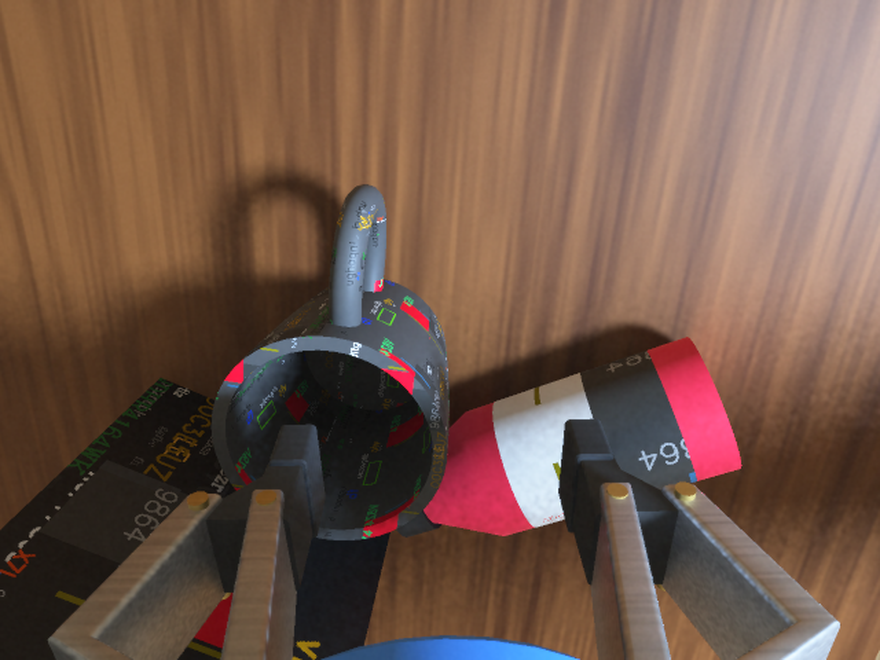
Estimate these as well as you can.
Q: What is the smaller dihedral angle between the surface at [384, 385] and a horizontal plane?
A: 0°
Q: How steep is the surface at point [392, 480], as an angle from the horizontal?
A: 86°
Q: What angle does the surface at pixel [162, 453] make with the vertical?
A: 0°
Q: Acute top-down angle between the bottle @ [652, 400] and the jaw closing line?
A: 23°
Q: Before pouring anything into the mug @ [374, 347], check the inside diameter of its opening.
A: 2.5 inches
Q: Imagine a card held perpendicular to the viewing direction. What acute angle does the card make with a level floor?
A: 24°
